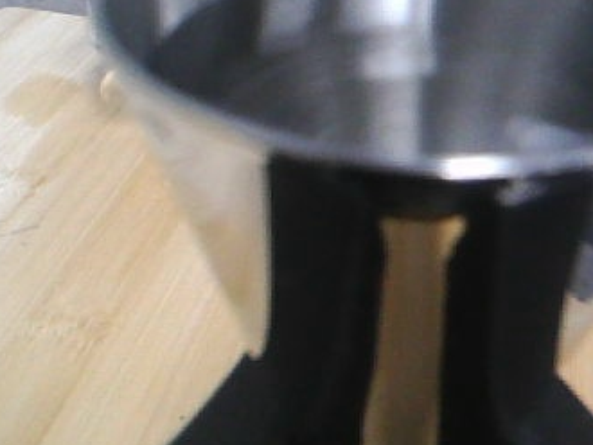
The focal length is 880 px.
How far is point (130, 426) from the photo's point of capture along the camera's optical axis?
20.4 cm

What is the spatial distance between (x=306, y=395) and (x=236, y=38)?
0.154 ft

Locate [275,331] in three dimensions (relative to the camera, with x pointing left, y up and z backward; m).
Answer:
(0.002, -0.009, -0.077)

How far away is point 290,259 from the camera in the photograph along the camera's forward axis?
6.9 cm

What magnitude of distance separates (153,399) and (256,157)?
0.509ft

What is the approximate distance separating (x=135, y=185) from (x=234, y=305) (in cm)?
18.8

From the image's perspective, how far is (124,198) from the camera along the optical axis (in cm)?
26.4

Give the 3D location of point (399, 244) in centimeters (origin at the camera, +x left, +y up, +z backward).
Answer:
(-0.7, -0.2, -6.3)

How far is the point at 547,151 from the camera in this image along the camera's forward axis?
0.107 m

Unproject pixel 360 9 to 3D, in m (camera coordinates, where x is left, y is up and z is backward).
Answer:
(-0.008, 0.028, -0.113)

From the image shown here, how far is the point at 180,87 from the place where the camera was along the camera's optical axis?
0.336ft

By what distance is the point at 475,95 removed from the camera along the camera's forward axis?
0.371 feet

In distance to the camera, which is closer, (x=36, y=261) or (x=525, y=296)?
(x=525, y=296)

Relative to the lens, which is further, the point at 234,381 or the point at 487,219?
the point at 234,381

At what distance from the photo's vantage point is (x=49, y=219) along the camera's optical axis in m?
0.257

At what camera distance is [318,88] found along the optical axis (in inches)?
4.48

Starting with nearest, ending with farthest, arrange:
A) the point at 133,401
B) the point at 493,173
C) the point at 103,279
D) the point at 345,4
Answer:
the point at 493,173 < the point at 345,4 < the point at 133,401 < the point at 103,279

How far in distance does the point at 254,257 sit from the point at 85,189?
203mm

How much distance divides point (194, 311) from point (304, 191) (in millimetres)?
170

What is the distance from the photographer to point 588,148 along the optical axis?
0.105 metres

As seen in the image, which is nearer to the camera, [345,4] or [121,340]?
[345,4]

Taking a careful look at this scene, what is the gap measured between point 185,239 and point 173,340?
3.6 centimetres

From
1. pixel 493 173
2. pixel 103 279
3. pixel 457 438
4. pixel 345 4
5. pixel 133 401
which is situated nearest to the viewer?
pixel 493 173
